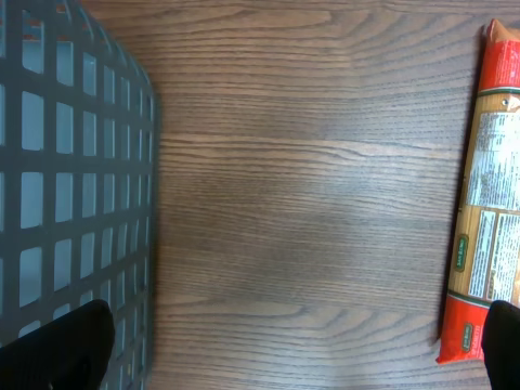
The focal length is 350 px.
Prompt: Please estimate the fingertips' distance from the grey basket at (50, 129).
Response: 17.7 cm.

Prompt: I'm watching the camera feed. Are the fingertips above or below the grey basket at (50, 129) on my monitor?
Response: Below.

